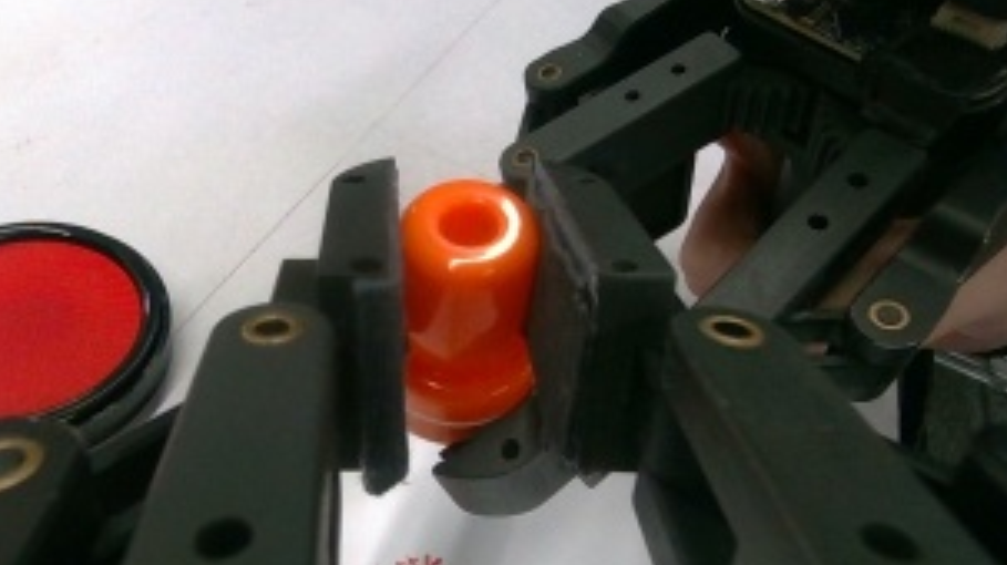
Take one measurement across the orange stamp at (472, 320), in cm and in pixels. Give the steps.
Physical size ≈ 3.6 cm
Edges: (468, 180), (476, 426)
Size in the image = √((476 - 468)² + (426 - 180)²) = 246 px
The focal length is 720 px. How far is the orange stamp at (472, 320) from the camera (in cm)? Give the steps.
Depth = focal length · physical size / size in the image = 720 · 3.6 / 246 = 10.5 cm
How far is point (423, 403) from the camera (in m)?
0.108
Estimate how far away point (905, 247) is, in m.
0.106
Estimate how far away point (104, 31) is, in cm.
28.4
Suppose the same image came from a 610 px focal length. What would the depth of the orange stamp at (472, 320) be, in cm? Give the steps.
Depth = focal length · physical size / size in the image = 610 · 3.6 / 246 = 8.9 cm
